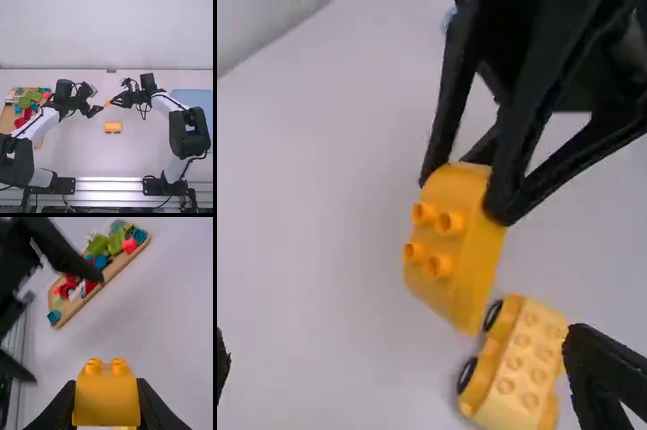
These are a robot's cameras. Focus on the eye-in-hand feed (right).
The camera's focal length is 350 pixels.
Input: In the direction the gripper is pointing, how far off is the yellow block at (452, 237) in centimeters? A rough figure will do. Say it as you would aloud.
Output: three centimetres
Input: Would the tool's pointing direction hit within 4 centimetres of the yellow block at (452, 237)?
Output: yes
